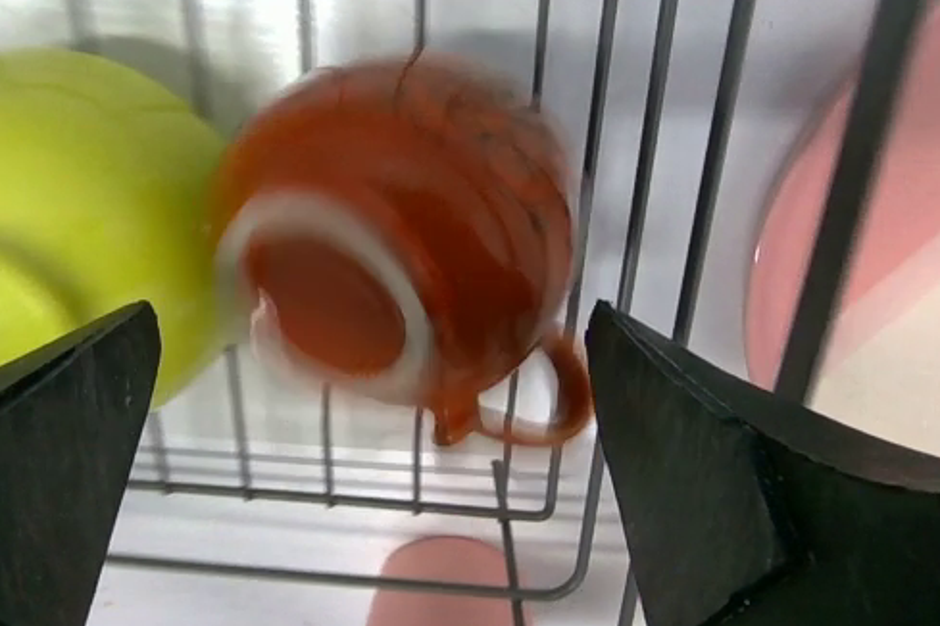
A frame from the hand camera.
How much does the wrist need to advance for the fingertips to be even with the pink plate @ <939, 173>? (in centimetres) About 6.9 centimetres
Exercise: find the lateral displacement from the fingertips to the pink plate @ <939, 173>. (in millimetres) 159 millimetres right
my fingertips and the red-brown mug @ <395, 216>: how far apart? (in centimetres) About 2.4 centimetres
